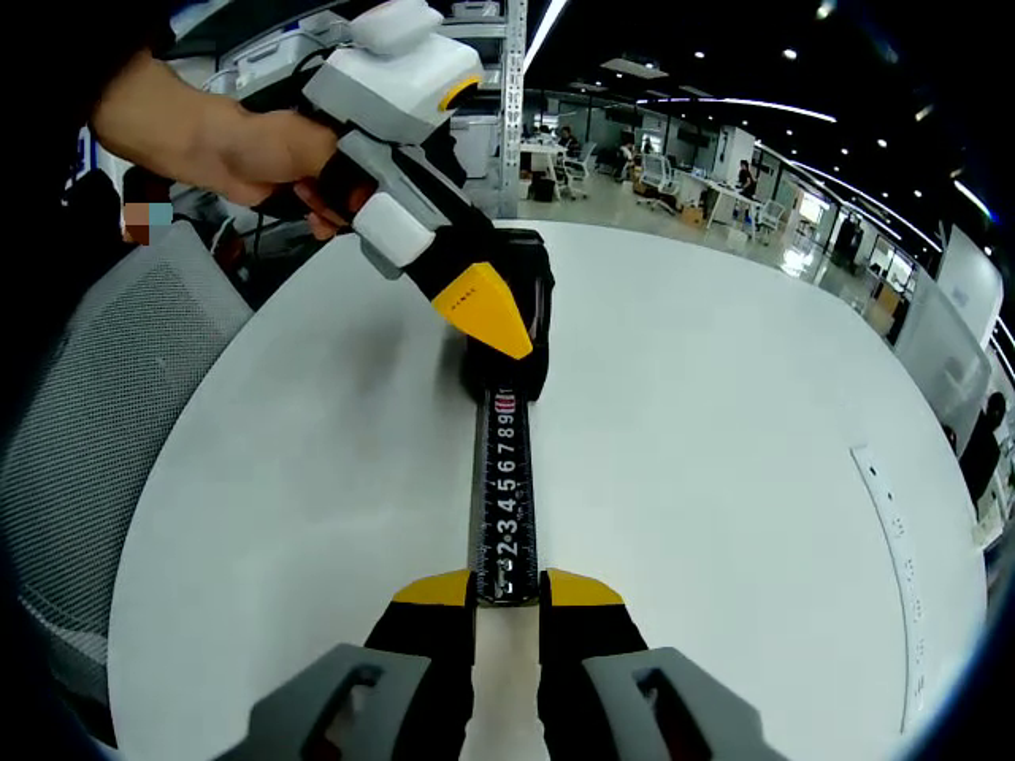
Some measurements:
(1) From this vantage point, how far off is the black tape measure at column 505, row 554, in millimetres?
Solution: 111
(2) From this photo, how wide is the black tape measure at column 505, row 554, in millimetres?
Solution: 20
